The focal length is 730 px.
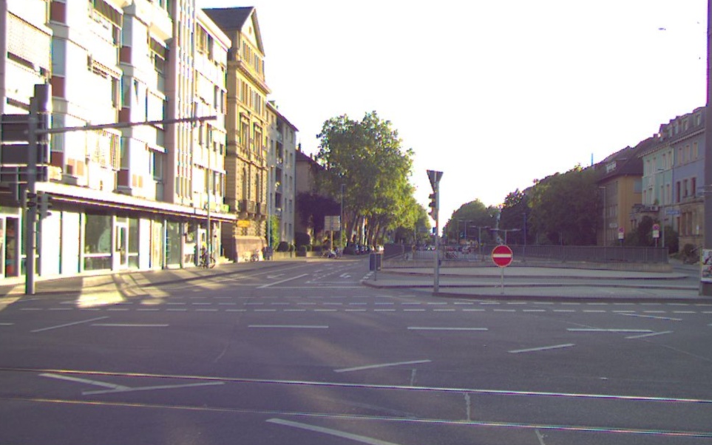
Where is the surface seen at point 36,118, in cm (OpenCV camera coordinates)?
(-1043, -325, 2398)

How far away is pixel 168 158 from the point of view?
43.0 metres

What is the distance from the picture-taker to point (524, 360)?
9412 mm

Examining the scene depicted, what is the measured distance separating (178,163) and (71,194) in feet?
46.4

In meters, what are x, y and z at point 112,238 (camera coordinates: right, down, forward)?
(-12.02, 0.77, 36.23)

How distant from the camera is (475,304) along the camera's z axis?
1774 centimetres

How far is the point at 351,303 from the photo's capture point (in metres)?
18.5

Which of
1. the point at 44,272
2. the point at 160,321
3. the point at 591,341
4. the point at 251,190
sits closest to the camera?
the point at 591,341

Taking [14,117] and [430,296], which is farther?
[14,117]

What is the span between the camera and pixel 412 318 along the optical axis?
14.6m

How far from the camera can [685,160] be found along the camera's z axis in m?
77.9

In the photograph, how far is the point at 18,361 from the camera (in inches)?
357

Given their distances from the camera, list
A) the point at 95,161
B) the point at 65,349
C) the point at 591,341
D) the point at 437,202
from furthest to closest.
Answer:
the point at 95,161 → the point at 437,202 → the point at 591,341 → the point at 65,349

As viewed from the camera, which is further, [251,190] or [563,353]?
[251,190]

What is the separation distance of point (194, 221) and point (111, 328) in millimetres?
37846

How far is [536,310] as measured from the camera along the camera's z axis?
16387 millimetres

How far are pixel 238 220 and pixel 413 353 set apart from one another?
50691mm

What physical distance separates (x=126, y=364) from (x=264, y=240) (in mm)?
60897

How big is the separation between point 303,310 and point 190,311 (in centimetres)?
246

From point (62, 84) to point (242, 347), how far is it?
23.9m

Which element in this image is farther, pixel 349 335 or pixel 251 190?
pixel 251 190

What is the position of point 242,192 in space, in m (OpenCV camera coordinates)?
(-9.83, -2.47, 63.65)

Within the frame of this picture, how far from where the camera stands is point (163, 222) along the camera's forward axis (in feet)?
141
